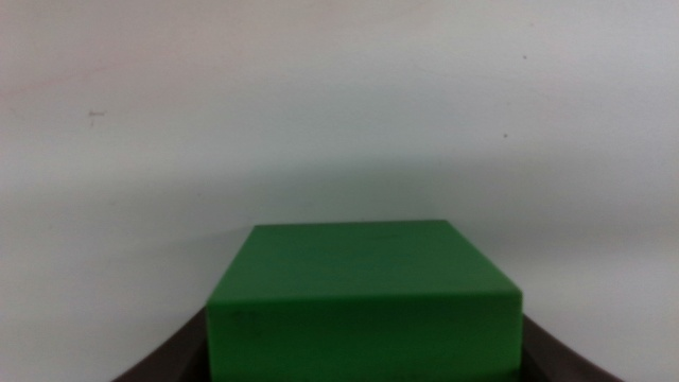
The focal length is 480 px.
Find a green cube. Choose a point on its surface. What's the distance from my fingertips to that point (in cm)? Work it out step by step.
Where the fingertips would meet: at (362, 323), depth: about 11.9 cm
Green cube: at (350, 301), depth: about 7.9 cm
Ahead = object depth - fingertip depth = 7.9 - 11.9 = -4.0 cm
Right of the fingertips: about -0.4 cm
Down from the fingertips: about -1.4 cm
Distance = sqrt(ahead^2 + right^2 + down^2) = sqrt((-4.0)^2 + (-0.4)^2 + (-1.4)^2) = 4.3 cm
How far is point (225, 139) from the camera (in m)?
0.13
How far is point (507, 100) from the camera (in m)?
0.13
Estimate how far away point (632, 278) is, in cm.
13.7
